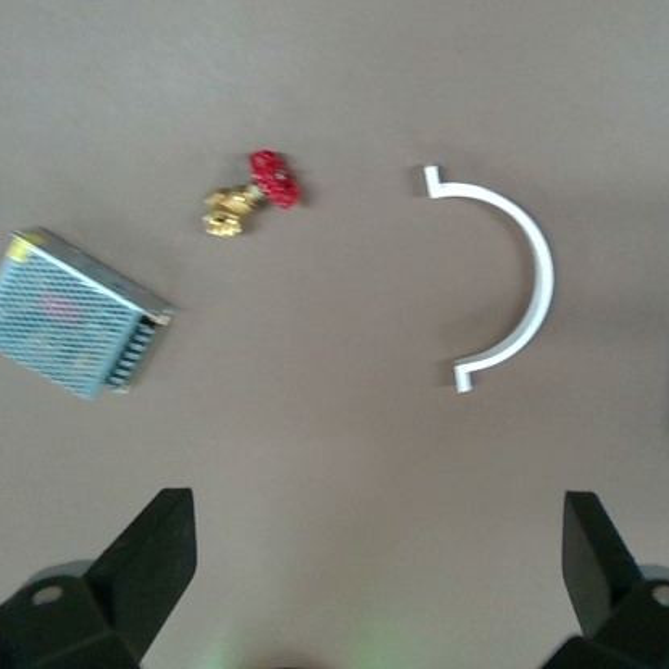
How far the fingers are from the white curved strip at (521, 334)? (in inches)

15.3

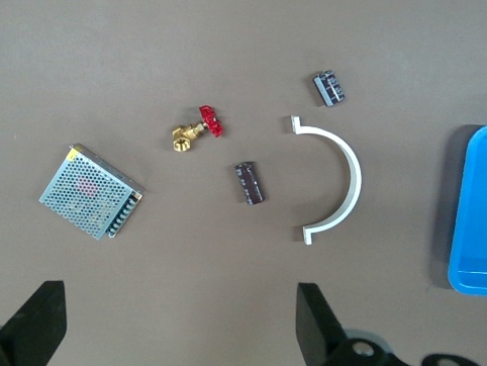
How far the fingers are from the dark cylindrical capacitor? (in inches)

17.1

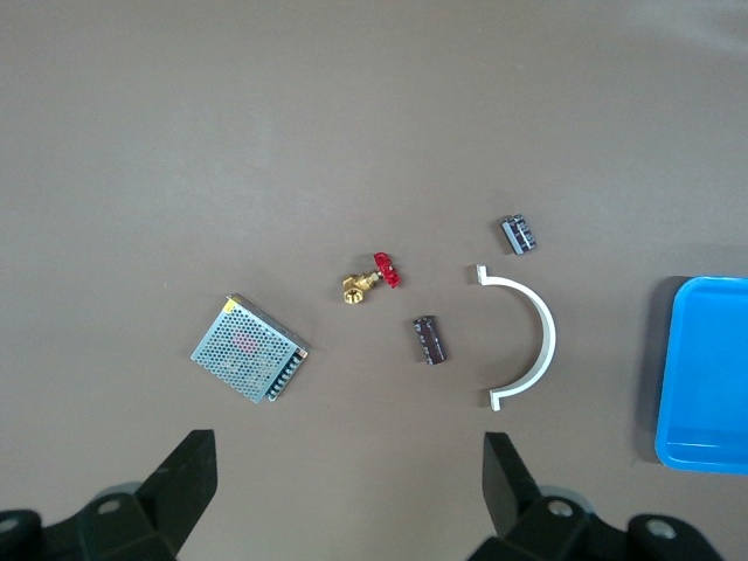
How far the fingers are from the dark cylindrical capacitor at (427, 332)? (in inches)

17.7

